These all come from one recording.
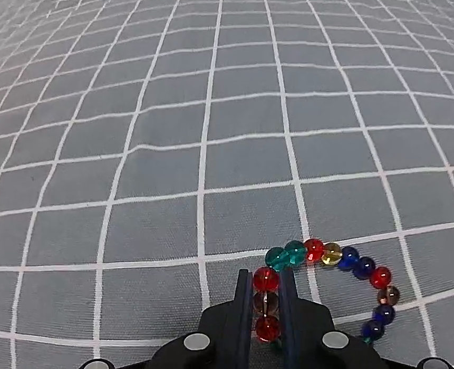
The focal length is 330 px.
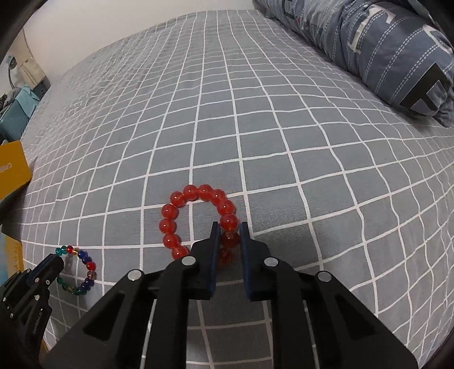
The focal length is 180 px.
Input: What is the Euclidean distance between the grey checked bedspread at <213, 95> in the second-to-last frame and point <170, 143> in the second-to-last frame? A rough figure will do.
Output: Close to 5 centimetres.
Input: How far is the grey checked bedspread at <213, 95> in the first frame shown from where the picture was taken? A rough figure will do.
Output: I'd say 21 centimetres.
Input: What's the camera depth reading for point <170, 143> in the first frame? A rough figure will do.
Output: About 19 centimetres.
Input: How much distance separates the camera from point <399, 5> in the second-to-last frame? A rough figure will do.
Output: Point <399, 5> in the second-to-last frame sits about 32 centimetres away.
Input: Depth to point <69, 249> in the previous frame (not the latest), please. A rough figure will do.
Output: It's 15 centimetres away.
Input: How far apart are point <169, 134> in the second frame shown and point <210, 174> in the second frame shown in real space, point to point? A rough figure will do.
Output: Estimated: 9 centimetres.
